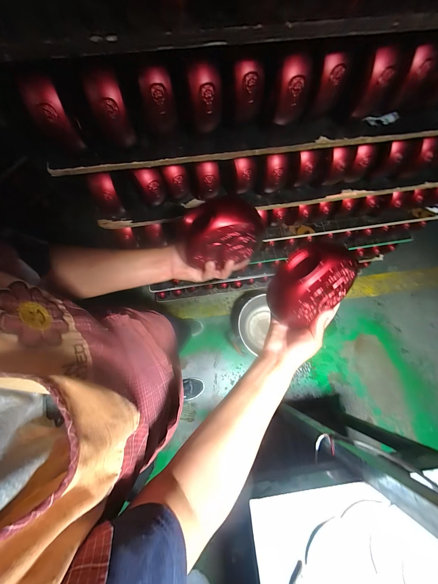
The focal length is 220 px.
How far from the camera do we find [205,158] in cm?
46.1

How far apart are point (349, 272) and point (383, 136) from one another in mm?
382

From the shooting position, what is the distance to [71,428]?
0.143 m

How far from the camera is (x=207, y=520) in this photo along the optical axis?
0.818 ft

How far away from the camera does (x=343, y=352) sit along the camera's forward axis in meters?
1.255

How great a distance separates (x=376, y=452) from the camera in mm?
520

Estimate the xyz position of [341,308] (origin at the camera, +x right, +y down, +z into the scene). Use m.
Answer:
(0.740, 0.099, 1.340)

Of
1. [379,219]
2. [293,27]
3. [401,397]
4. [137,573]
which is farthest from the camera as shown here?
[401,397]

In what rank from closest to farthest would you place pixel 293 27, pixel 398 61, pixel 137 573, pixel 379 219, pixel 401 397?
pixel 137 573 → pixel 293 27 → pixel 398 61 → pixel 379 219 → pixel 401 397

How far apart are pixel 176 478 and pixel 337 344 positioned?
48.63 inches

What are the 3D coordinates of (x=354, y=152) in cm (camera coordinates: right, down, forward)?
(32.3, -33.2, 53.1)

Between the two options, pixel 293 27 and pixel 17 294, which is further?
pixel 293 27

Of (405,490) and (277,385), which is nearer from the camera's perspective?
(277,385)

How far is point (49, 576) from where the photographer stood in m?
0.125

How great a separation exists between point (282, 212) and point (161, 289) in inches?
26.60

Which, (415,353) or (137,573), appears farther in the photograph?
(415,353)

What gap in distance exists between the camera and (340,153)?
52.8 cm

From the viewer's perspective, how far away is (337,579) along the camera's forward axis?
0.482m

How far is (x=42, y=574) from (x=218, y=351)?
3.743 ft

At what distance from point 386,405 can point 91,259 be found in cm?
151.6

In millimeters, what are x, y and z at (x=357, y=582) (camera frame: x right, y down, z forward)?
(296, 621, 475)

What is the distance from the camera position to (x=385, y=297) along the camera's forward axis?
1.345 metres

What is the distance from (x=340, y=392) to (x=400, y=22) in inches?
52.40
